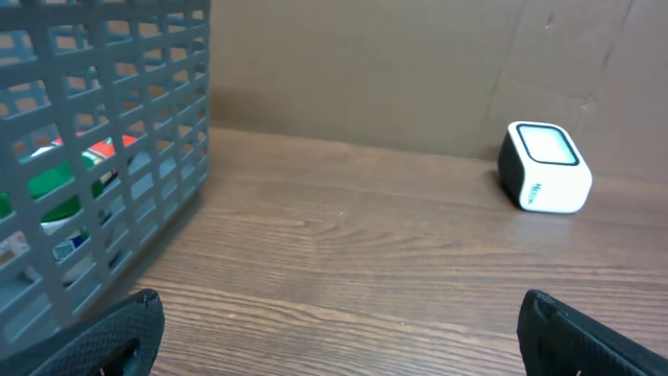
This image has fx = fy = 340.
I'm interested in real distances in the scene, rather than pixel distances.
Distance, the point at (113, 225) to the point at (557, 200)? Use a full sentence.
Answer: Measured point to point, the point at (113, 225) and the point at (557, 200) are 505 millimetres apart.
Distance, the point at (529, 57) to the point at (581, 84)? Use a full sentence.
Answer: Measured point to point, the point at (529, 57) and the point at (581, 84) are 95 millimetres apart.
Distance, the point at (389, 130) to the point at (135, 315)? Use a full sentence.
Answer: Measured point to point, the point at (389, 130) and the point at (135, 315) are 571 millimetres apart.
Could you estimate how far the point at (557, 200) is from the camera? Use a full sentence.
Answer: From the viewpoint of this photo, the point at (557, 200) is 452 millimetres away.
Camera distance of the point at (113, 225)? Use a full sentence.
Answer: From where the picture was taken, the point at (113, 225) is about 241 millimetres away.
